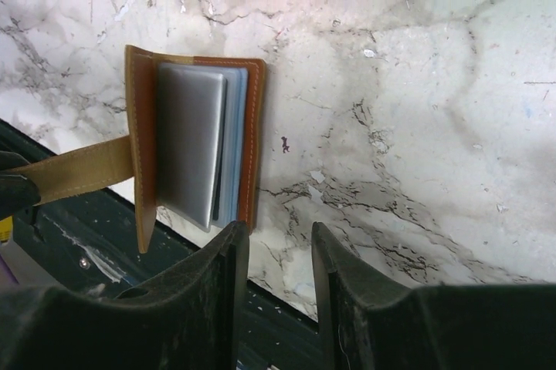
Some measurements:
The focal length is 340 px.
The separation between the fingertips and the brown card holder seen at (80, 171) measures 92 millimeters.
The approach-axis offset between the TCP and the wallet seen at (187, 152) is 61 millimeters.
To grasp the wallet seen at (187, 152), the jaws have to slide left.
